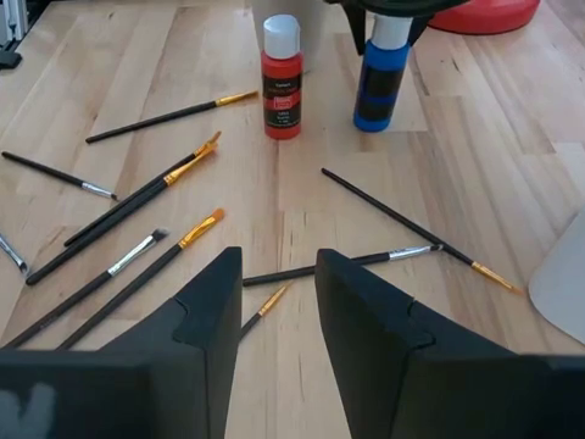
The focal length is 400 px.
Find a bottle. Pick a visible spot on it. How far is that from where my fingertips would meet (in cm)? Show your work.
Where the fingertips would meet: at (286, 289), depth ≈ 10.9 cm
Bottle: at (282, 56), depth ≈ 29.8 cm
Forward = object depth - fingertip depth = 29.8 - 10.9 = 18.9 cm
Right of the fingertips ≈ 1.6 cm
Down from the fingertips ≈ -14.3 cm
Distance = sqrt(forward^2 + right^2 + down^2) = sqrt(18.9^2 + 1.6^2 + (-14.3)^2) = 23.8 cm
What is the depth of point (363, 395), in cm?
7.6
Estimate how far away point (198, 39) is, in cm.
47.5
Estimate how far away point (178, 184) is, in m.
0.334
